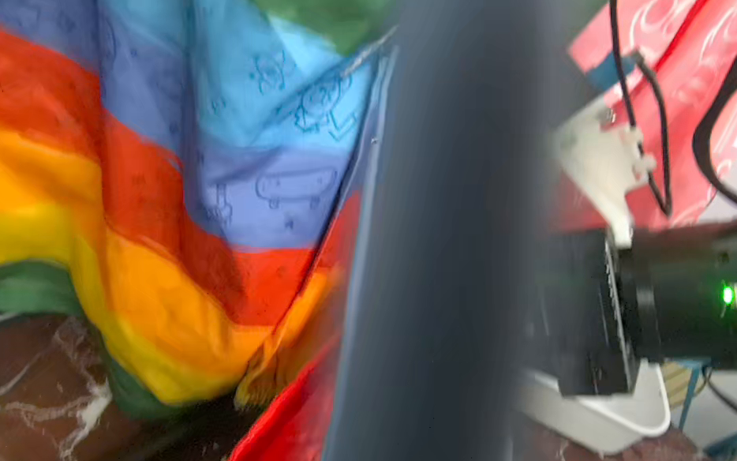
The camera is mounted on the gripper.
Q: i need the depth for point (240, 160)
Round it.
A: 0.25 meters.
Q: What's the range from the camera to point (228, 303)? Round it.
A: 0.31 meters.
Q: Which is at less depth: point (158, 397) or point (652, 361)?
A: Point (652, 361).
